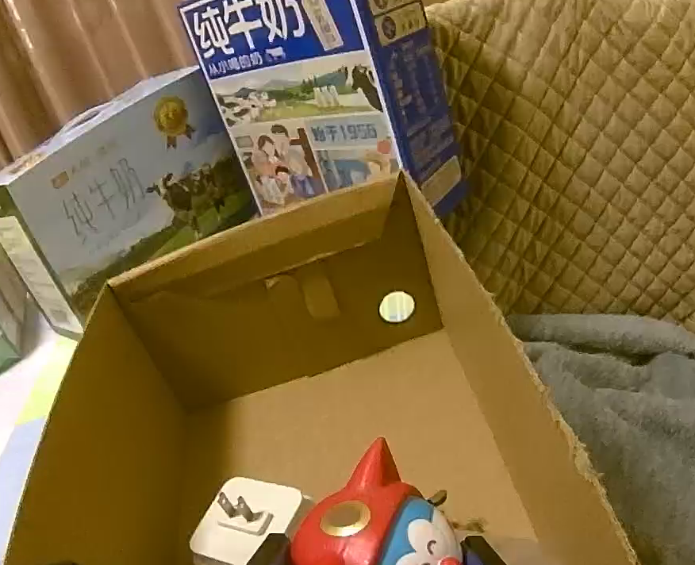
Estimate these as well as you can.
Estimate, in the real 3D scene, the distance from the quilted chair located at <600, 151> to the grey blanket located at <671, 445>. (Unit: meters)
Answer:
0.339 m
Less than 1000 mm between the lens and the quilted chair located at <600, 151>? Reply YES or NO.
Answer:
YES
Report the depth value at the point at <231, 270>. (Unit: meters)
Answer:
0.386 m
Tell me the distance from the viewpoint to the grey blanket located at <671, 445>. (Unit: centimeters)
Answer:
55.2 cm
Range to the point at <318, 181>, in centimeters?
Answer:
60.5 cm
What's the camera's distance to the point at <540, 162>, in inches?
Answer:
25.1 in
